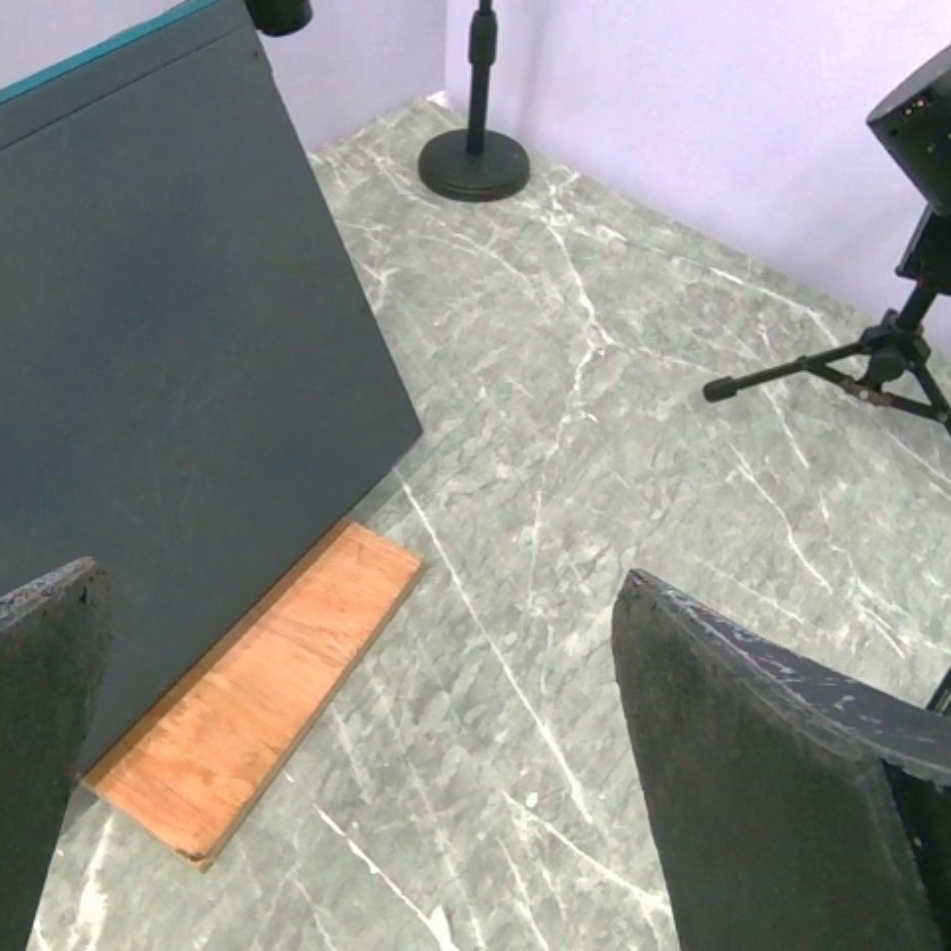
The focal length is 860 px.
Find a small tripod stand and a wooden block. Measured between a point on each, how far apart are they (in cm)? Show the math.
Small tripod stand: pixel (896, 347), depth: about 55.6 cm
Wooden block: pixel (185, 773), depth: about 45.9 cm
Difference in the image plane: about 50.5 cm
Depth difference = 55.6 - 45.9 = 9.7 cm
Straight-line distance = sqrt(difference in the image plane^2 + depth difference^2) = sqrt(50.5^2 + 9.7^2) = 51.4 cm
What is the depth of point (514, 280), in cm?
74.0
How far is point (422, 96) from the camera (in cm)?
94.3
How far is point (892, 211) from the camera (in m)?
0.69
